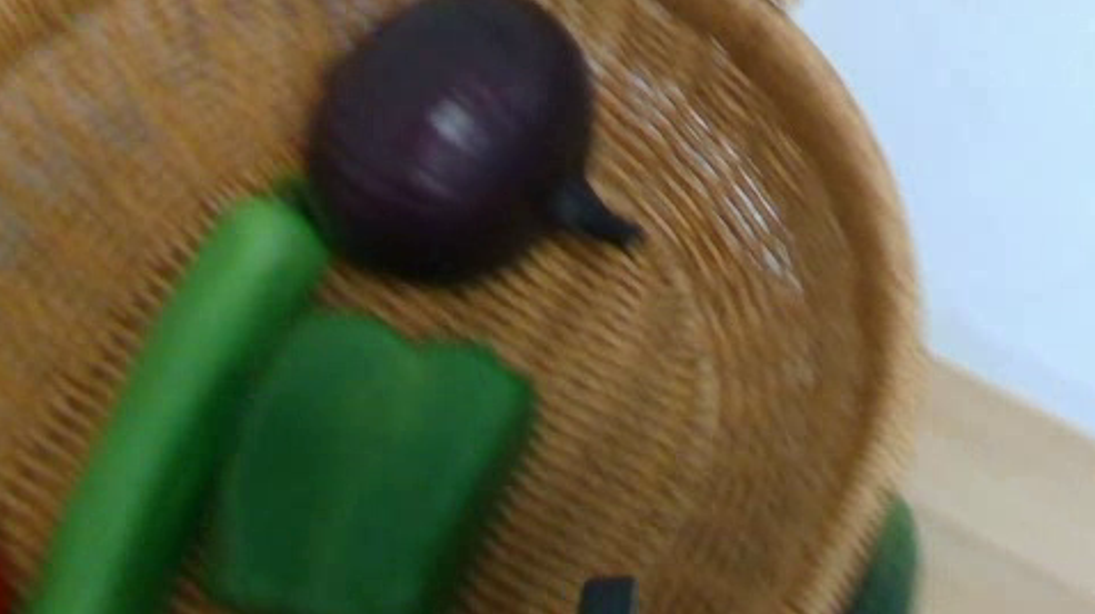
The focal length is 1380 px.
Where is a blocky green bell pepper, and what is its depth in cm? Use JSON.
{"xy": [356, 477], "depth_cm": 31.3}
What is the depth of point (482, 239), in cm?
35.0
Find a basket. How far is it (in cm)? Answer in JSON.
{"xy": [759, 340], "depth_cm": 39.1}
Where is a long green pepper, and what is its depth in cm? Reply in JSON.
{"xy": [140, 500], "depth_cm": 34.6}
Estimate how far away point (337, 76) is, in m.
0.341
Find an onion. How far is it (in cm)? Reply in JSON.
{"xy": [450, 131], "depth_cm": 33.4}
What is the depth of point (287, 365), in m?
0.317
